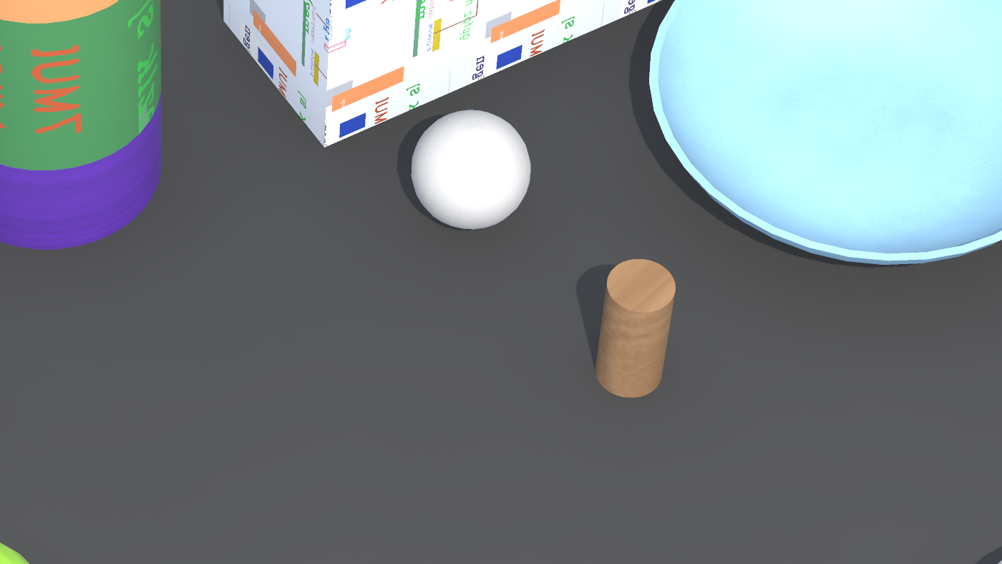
How wide is the cylinder where the fingers would close on it?
Approximately 0.02 meters
How broad is the ball?
Approximately 0.04 meters
Say how far the ball at (471,169) is from the bowl at (841,120).
Approximately 0.14 meters
